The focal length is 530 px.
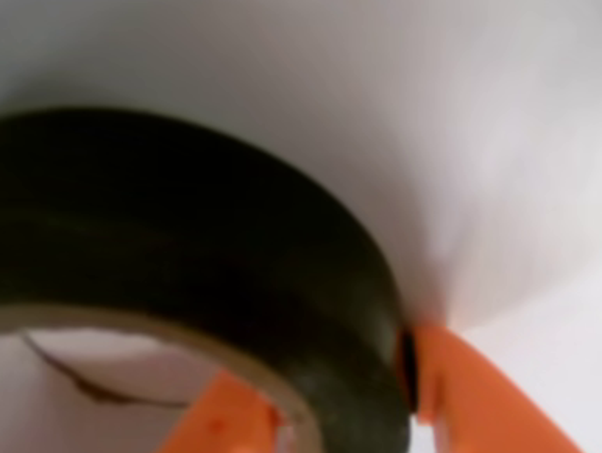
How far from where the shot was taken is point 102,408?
0.274 feet

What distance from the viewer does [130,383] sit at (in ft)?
0.270

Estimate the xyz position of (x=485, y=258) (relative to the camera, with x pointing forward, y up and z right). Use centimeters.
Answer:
(5.9, -0.4, 2.1)

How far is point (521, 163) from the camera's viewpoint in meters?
0.050

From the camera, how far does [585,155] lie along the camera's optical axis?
0.049 m

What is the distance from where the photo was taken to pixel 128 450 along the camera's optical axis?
0.083m

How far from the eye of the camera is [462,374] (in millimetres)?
59

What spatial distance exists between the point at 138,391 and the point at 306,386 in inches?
1.56

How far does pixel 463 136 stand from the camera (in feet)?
0.161

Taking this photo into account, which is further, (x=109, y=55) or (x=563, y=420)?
(x=563, y=420)

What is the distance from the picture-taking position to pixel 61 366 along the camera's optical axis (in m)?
0.080

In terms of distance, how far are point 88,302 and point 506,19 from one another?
0.042 m

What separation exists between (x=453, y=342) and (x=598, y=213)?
0.074ft

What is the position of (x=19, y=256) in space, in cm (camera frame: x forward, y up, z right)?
(4.8, -0.2, -2.3)

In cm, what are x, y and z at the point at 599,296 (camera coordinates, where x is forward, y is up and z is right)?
(6.1, -0.8, 3.6)

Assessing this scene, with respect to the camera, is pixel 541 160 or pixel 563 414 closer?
pixel 541 160

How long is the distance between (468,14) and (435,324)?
3.9cm

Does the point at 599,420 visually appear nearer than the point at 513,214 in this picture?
No

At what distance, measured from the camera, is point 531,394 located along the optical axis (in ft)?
0.246

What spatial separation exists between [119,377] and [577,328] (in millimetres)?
64

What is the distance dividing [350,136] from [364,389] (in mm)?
27
